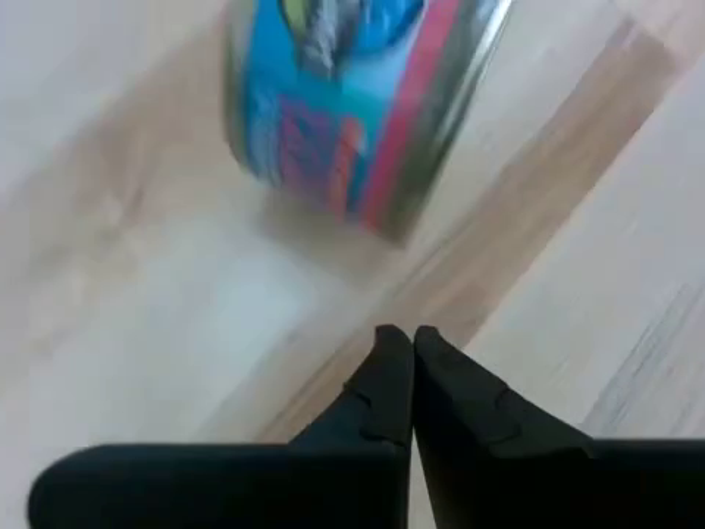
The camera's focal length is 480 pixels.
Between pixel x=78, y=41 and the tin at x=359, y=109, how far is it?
My estimate is 0.11 meters.
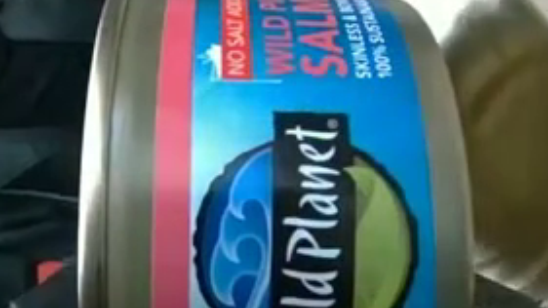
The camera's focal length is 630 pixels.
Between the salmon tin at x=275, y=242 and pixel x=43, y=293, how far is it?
My estimate is 0.03 meters.
